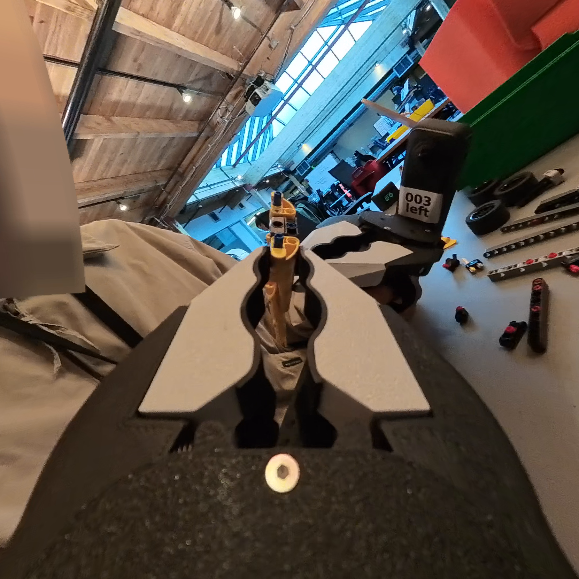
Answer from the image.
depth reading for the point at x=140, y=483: 5 centimeters
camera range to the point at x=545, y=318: 20 centimeters
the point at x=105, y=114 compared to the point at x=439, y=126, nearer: the point at x=439, y=126
